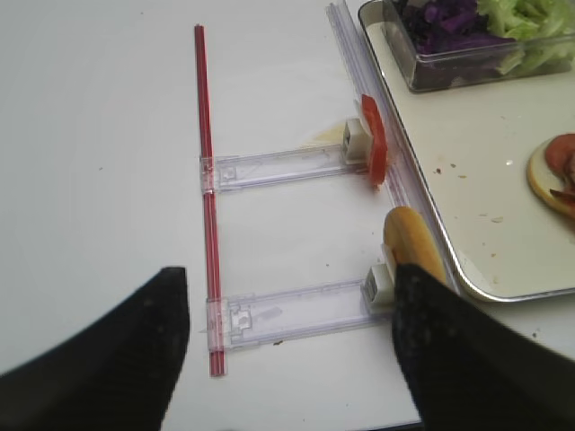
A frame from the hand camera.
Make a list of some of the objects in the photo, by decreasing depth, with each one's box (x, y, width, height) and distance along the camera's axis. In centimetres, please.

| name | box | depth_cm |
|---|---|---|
| purple cabbage | [395, 0, 120, 54] | 46.6 |
| green lettuce | [478, 0, 97, 75] | 46.3 |
| clear plastic container | [382, 0, 193, 92] | 44.0 |
| beige tray | [358, 1, 217, 301] | 41.5 |
| red rod | [195, 25, 31, 352] | 31.8 |

